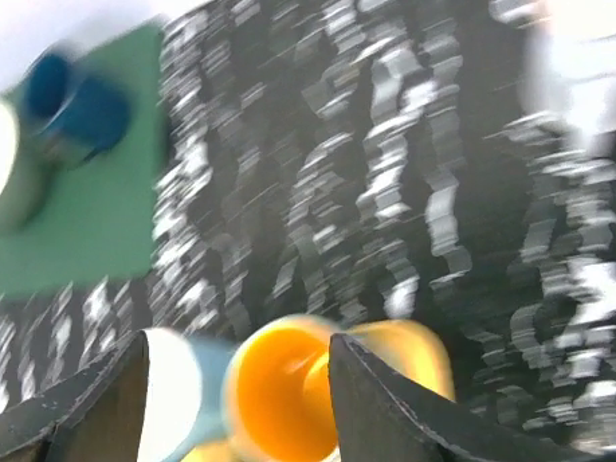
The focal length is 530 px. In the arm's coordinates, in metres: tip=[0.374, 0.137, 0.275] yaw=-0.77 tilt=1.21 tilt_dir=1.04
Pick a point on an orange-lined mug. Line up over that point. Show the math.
Orange-lined mug: pixel (279, 411)
Where the gripper would land: (445, 389)
Offset right in the picture ~ -0.092 m
Offset up in the picture ~ -0.014 m
Picture right, in the arm's axes = (cos(yaw), sin(yaw)) = (cos(-0.77), sin(-0.77)) = (0.718, -0.696)
Picture up, in the arm's axes = (-sin(yaw), cos(yaw)) = (0.696, 0.718)
Move = offset right * picture right + offset up * picture up = -0.092 * (0.718, -0.696) + (-0.014) * (0.696, 0.718) = (-0.076, 0.054) m
New position = tip + move = (0.374, 0.137) + (-0.076, 0.054) = (0.298, 0.191) m
Length of the move = sqrt((-0.076)**2 + 0.054**2) = 0.093 m
Lined up to begin with (within 0.02 m)? 0.093 >= 0.02, so no
